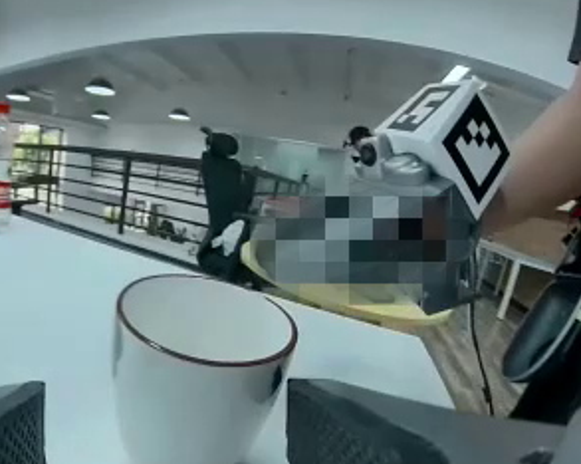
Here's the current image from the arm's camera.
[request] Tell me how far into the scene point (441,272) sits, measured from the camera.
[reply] 9.1 inches
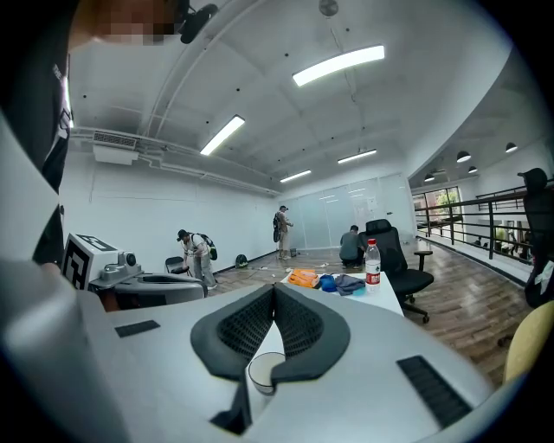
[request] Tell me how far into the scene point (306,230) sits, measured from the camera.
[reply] 209.6 inches
